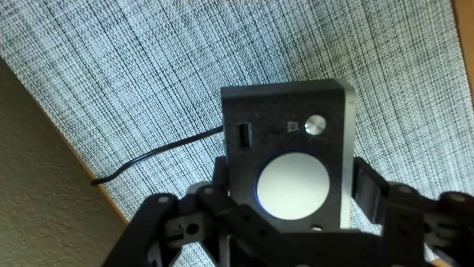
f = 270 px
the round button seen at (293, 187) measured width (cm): 3.9
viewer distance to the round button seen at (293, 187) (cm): 14.3
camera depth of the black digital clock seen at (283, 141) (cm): 13.8
